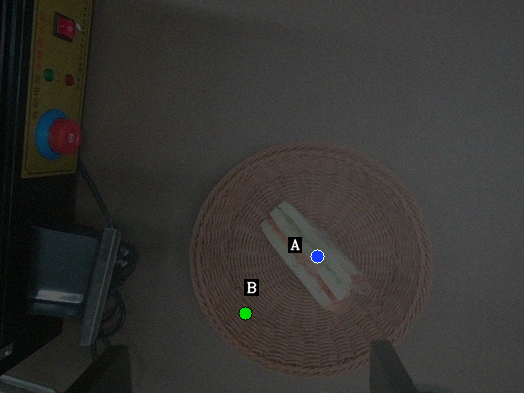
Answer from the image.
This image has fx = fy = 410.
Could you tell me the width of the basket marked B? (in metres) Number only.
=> 0.291
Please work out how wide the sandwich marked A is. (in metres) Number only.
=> 0.056
